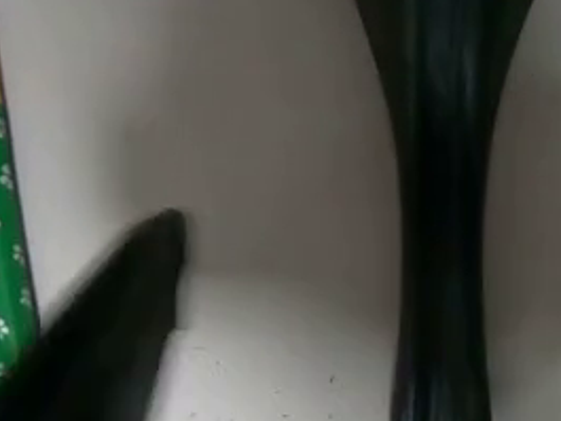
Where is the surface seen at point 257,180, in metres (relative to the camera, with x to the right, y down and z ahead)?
(-0.005, -0.007, 0.158)

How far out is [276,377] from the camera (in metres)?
0.164

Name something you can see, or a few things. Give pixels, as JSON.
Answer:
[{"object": "spoon", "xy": [439, 189]}]

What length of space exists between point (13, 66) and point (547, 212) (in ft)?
0.399

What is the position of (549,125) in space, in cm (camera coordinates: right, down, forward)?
(5.7, -1.8, 14.1)

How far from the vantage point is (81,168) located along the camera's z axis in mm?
167

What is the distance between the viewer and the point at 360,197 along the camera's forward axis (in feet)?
0.501

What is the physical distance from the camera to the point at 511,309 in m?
0.149

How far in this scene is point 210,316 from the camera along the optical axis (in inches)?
6.48

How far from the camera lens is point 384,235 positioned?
0.152 metres

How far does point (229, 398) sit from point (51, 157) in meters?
0.068

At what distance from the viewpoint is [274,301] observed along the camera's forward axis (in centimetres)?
16.1

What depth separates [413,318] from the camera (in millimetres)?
125

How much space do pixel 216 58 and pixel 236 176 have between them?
0.085 feet

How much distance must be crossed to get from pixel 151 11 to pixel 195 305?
6.6cm
